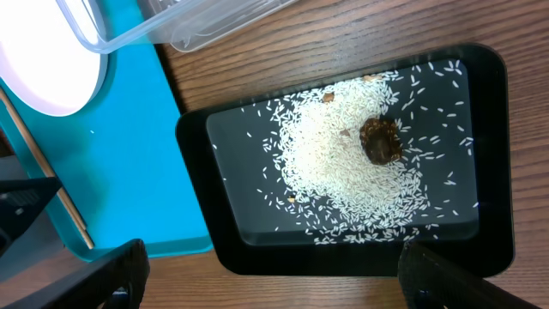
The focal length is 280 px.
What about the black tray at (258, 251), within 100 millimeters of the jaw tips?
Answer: no
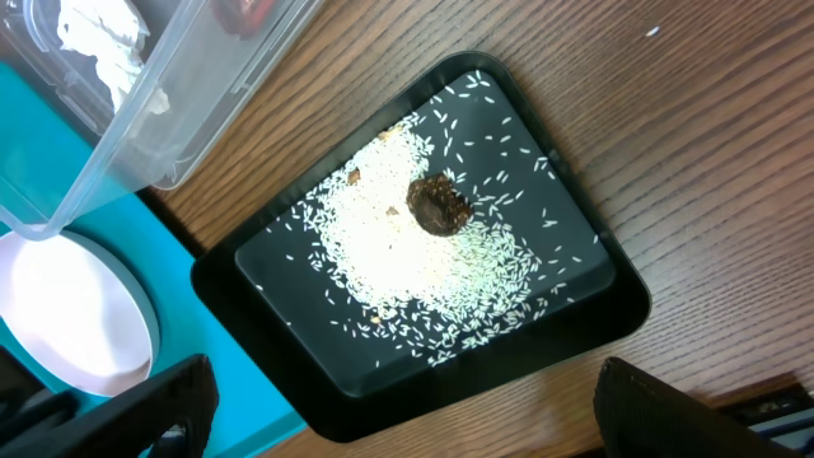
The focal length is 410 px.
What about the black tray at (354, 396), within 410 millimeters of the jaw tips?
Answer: yes
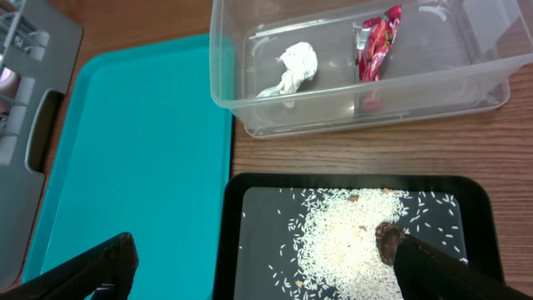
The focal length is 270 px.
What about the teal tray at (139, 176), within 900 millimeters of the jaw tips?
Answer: yes
